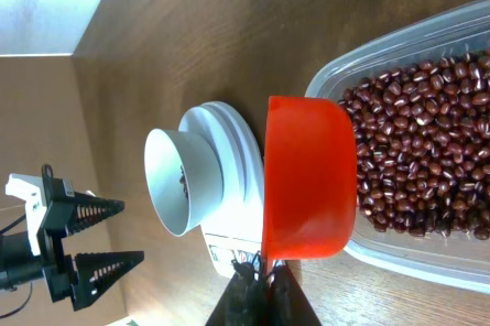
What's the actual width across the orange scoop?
about 3 centimetres
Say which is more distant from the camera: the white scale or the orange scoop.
the white scale
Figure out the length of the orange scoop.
about 5 centimetres
